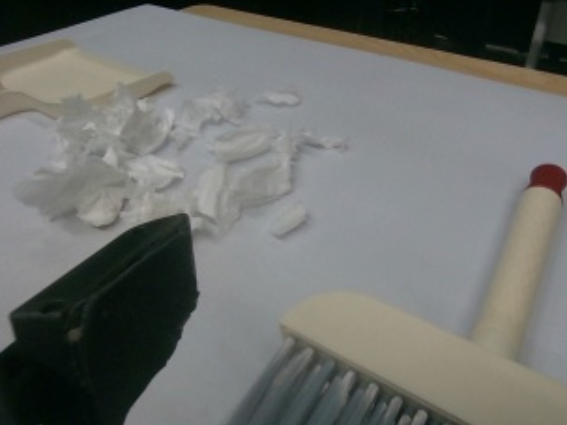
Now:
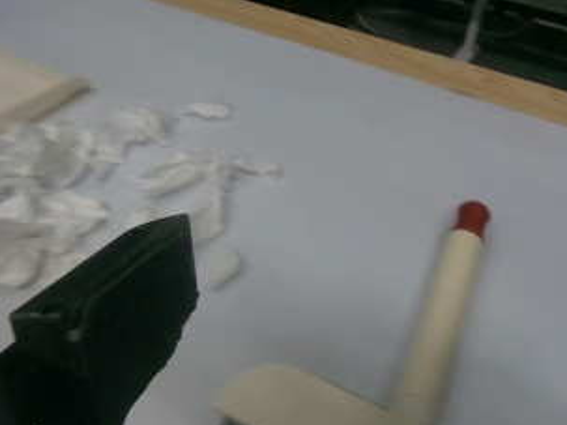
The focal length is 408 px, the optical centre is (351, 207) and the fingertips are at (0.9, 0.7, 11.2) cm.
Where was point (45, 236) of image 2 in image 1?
[127, 187]
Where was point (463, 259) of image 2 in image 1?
[541, 210]
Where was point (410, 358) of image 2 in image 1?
[489, 298]
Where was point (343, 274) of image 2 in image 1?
[411, 228]
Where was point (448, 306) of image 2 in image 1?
[527, 250]
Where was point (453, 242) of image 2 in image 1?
[530, 197]
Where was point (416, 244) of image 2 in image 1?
[488, 205]
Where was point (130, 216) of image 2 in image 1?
[203, 175]
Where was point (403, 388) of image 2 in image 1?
[483, 324]
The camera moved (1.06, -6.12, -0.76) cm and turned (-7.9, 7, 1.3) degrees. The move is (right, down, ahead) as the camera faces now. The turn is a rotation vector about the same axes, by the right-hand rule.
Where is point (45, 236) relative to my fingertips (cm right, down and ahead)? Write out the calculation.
Match in image 1: (127, 187)
Lens distortion: small
Without the rotation = (127, 187) rotated by (7.9, -7, -1.3) degrees = (51, 132)
Shift in y = 132 - 236 = -104 px
Pixels from centre = 132 - 207 = -75 px
Depth = (focal length × move down - pixels from centre × move ahead) / shift = (408 × (-6.12) - (-75) × (-0.76)) / (-104) = (-2496.96 - 57) / (-104) = -2553.96 / (-104) = 24.6 cm
Right of the camera ≈ -18.6 cm
Down from the camera ≈ 1.8 cm
Offset = (right, down, depth) - fingertips = (-18.6, 1.8, 24.6) - (0.9, 0.7, 11.2) = (-19.5, 1.1, 13.4) cm
Between the fingers? no
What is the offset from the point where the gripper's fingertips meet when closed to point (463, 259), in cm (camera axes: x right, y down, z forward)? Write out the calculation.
Match in image 1: (541, 210)
Lens distortion: small
Without the rotation = (541, 210) rotated by (7.9, -7, -1.3) degrees = (484, 151)
Shift in y = 151 - 259 = -108 px
Pixels from centre = 151 - 207 = -56 px
Depth = (focal length × move down - pixels from centre × move ahead) / shift = (408 × (-6.12) - (-56) × (-0.76)) / (-108) = (-2496.96 - 42.56) / (-108) = -2539.52 / (-108) = 23.5 cm
Right of the camera = (x - centre x) × depth / focal length = (463 - 351) × 23.5 / 408 = 6.5 cm
Down from the camera = (y - centre y) × depth / focal length = (259 - 207) × 23.5 / 408 = 3.0 cm
Offset = (right, down, depth) - fingertips = (6.5, 3.0, 23.5) - (0.9, 0.7, 11.2) = (5.6, 2.3, 12.3) cm
Between the fingers? no
